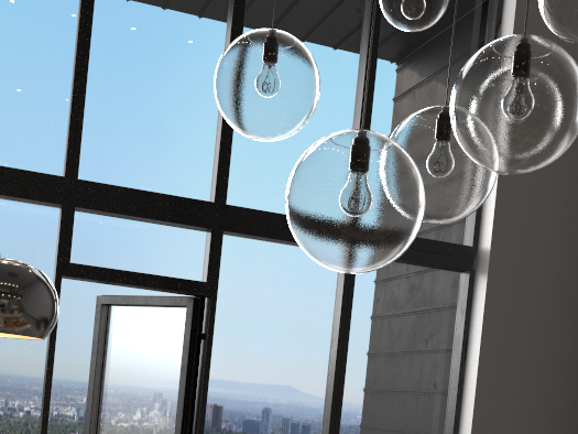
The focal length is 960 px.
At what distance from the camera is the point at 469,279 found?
20.5 ft

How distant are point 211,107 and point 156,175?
534 millimetres

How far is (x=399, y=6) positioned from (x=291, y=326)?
373 cm

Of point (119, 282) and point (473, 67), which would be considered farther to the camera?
point (119, 282)

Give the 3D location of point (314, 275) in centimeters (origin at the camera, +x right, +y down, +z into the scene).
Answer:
(16, 36, 602)

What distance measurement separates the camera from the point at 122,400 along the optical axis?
596cm

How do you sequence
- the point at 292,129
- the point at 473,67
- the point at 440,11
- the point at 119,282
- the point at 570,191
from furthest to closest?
the point at 570,191, the point at 119,282, the point at 440,11, the point at 292,129, the point at 473,67

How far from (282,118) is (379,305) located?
4039mm

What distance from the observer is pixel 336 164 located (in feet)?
5.23

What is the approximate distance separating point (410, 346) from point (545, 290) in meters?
0.94

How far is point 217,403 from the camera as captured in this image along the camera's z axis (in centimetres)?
569

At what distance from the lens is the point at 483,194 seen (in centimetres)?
202

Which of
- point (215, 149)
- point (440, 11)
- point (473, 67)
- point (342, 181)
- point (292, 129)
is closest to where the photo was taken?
point (342, 181)

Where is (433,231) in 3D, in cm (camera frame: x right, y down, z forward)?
(93, 10, 633)

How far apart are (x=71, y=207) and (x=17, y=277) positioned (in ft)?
9.30

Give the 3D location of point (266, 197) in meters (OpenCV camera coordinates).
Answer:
(-0.13, -0.11, 5.99)

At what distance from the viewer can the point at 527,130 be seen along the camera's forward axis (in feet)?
5.61

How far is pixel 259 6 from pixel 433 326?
2215 mm

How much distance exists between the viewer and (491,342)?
605cm

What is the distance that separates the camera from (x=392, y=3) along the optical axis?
7.80 feet

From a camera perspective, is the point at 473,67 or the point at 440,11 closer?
the point at 473,67

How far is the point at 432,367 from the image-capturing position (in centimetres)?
619
